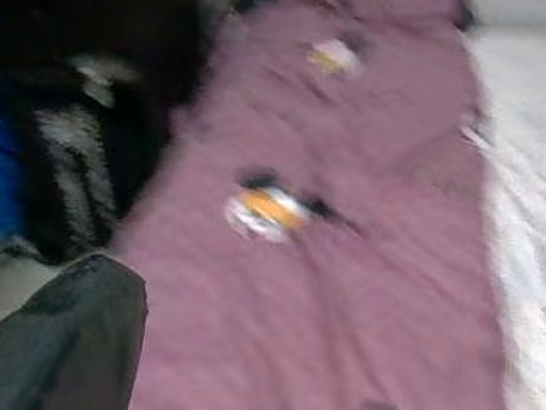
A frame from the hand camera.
point x=320, y=381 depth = 531 mm
depth of point x=482, y=176 = 814 mm
range to point x=333, y=349 = 559 mm
point x=92, y=189 vs point x=485, y=84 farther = Point x=92, y=189
point x=265, y=69 or point x=99, y=281 farther away = Point x=265, y=69
point-to-point distance point x=99, y=281–point x=92, y=189 = 1257 mm
distance between point x=333, y=349 and point x=482, y=176 = 373 mm
